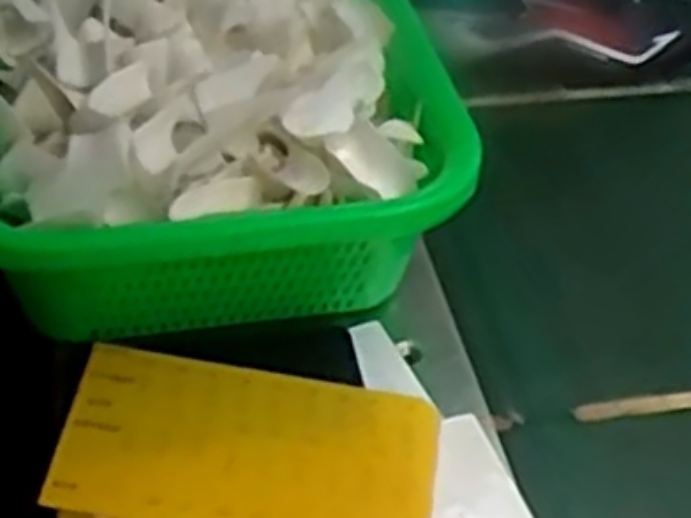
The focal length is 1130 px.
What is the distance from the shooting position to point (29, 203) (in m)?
0.587

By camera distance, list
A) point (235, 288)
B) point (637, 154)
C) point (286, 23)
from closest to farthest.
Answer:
1. point (235, 288)
2. point (286, 23)
3. point (637, 154)

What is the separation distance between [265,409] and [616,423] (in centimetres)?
21.3

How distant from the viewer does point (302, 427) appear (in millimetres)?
592

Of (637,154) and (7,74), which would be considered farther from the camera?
(637,154)

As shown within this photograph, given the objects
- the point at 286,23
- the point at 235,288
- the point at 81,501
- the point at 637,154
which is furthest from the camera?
the point at 637,154

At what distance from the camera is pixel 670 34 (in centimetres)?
92.8

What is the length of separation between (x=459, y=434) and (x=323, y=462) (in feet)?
0.258

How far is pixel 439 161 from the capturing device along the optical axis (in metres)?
0.635

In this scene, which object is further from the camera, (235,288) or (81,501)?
(235,288)

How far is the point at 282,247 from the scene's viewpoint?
1.905ft

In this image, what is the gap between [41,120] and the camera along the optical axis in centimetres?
62.4

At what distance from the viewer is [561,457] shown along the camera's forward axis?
640 mm

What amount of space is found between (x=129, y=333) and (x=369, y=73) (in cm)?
20.9

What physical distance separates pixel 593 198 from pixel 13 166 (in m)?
0.420

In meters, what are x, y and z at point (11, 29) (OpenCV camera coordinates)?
(-0.208, -0.143, 0.693)

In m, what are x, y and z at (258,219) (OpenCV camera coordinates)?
(-0.044, -0.020, 0.565)

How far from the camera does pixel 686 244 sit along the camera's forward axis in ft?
2.666

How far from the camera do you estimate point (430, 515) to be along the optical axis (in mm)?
565

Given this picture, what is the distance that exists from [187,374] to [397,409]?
114 mm

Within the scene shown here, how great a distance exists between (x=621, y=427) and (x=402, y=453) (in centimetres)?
15.2

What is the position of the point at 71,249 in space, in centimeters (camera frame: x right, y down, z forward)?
(-13.1, -0.5, 53.7)
